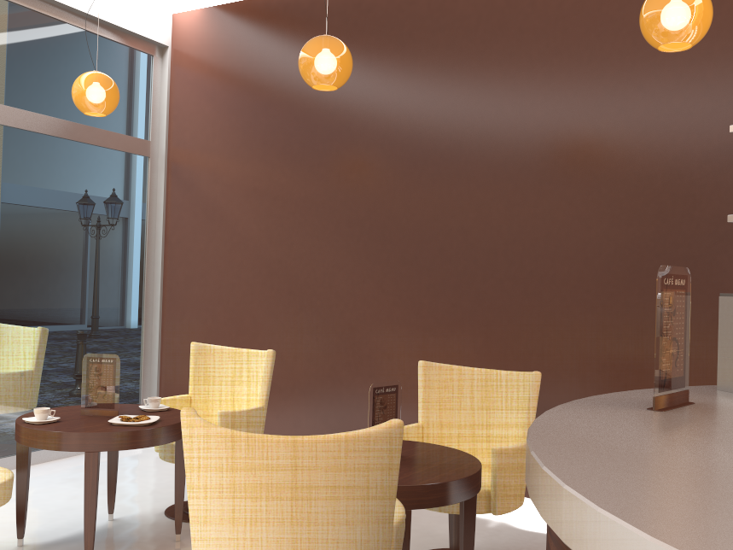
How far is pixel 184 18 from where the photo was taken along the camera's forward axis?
673 centimetres

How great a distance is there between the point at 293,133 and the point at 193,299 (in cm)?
170

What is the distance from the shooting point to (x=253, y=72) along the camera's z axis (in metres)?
6.33

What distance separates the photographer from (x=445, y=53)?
535 centimetres

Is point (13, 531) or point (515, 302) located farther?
point (515, 302)

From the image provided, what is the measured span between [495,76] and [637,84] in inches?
40.0

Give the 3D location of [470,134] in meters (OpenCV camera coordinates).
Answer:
(0.72, -0.97, 5.20)

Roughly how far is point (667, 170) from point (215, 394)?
10.3 ft

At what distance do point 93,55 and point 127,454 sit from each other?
3.24 metres

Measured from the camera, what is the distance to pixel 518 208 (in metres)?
4.94

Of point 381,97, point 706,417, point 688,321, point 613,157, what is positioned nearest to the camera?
point 706,417

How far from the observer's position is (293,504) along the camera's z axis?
7.24 feet

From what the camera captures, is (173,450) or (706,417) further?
(173,450)

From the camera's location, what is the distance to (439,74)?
5.37m

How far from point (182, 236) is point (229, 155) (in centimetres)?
86

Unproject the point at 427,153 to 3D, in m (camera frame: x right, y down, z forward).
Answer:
(0.43, -0.87, 5.41)

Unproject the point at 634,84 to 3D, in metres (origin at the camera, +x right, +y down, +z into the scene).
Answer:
(1.57, -1.12, 4.41)

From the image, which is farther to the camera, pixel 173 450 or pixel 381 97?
pixel 381 97

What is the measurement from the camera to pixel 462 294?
17.1 ft

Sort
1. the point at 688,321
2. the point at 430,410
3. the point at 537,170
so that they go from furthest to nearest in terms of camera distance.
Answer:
the point at 537,170 → the point at 430,410 → the point at 688,321

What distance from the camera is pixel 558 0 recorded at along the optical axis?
4793 millimetres

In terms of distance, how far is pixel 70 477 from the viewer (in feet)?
17.8

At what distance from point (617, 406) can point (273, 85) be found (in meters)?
4.71
